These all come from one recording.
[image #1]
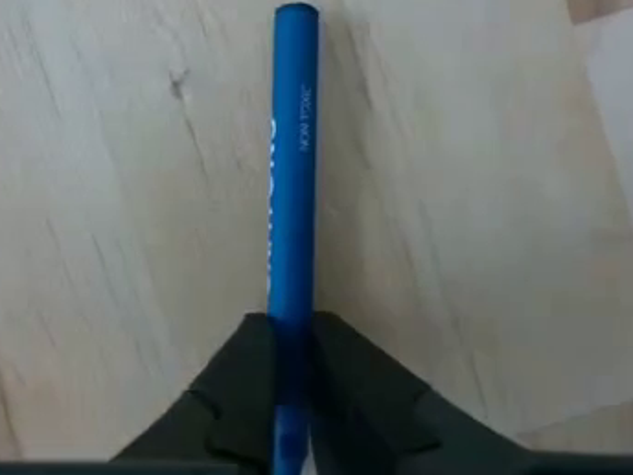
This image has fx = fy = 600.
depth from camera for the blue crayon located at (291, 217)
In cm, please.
9.3
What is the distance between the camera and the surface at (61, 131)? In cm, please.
9.4
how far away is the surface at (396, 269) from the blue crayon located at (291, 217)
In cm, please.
2.1
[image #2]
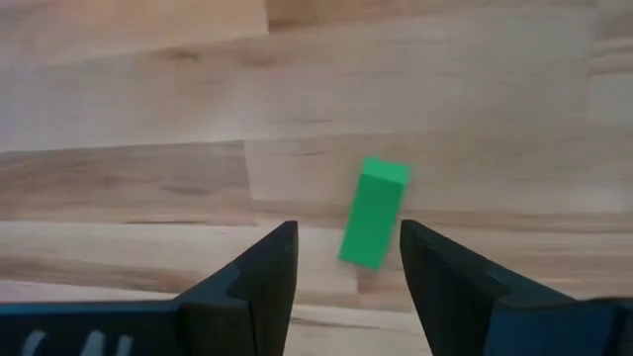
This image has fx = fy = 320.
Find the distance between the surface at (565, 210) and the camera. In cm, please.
12.7
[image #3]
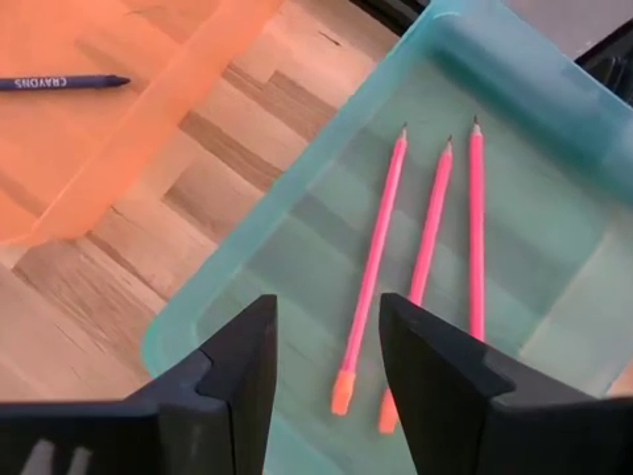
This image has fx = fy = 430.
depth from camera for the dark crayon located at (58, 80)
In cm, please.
26.2
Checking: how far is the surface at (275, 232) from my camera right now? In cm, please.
26.9
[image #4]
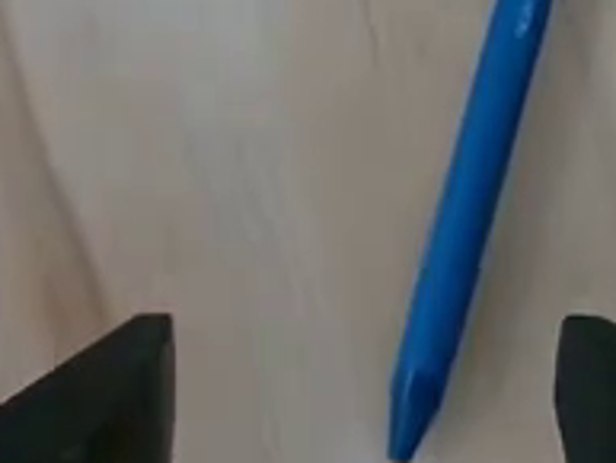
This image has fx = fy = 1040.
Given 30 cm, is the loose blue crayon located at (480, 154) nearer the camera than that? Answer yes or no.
yes
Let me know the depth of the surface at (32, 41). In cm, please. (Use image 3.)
27.0
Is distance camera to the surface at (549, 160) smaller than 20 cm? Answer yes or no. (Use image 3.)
no
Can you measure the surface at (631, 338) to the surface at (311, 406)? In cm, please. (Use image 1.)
5.6
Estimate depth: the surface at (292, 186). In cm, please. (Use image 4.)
15.6
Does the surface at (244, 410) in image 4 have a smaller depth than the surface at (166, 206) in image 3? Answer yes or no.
yes
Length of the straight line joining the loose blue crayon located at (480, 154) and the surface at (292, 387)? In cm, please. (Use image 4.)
4.5
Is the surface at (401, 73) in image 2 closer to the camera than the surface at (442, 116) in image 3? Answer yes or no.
yes
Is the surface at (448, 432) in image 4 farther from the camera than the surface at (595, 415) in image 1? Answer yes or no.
yes
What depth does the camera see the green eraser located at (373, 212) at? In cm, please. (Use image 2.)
14.0
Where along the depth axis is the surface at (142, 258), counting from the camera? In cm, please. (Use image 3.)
26.1
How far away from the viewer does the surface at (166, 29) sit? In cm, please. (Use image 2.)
14.5
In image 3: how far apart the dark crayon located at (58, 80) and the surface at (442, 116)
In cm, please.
25.0
